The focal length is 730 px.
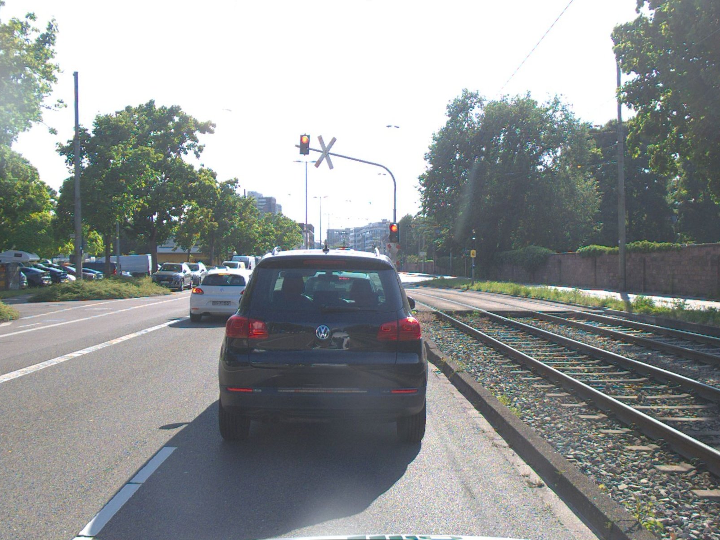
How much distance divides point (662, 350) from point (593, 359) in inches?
71.7

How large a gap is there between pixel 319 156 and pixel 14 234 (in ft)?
187

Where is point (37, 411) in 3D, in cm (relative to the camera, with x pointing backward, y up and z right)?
(-762, -140, -336)

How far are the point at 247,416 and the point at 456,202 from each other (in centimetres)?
6676

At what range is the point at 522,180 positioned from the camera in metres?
66.0

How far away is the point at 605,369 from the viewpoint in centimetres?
1133

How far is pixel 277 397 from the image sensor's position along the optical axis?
19.0ft

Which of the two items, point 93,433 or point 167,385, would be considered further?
point 167,385

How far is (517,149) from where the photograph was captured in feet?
236

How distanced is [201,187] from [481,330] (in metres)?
35.0

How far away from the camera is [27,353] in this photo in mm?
12500

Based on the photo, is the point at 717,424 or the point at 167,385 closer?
the point at 717,424

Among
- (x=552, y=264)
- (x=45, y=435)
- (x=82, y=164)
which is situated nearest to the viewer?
(x=45, y=435)

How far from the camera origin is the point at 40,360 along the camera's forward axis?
11400mm

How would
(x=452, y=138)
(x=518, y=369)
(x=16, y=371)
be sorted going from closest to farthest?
(x=16, y=371) < (x=518, y=369) < (x=452, y=138)

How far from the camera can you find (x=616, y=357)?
1190cm

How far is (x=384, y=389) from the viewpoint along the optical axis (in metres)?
5.73

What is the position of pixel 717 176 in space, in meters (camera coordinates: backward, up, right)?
(-25.67, 3.16, 12.70)

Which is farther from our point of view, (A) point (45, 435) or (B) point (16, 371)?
(B) point (16, 371)

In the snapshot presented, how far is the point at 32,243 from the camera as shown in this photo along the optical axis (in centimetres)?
7406

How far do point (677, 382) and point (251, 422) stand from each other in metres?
6.35

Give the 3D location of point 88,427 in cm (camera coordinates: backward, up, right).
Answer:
(-683, -140, -254)

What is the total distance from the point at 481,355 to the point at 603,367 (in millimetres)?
2143
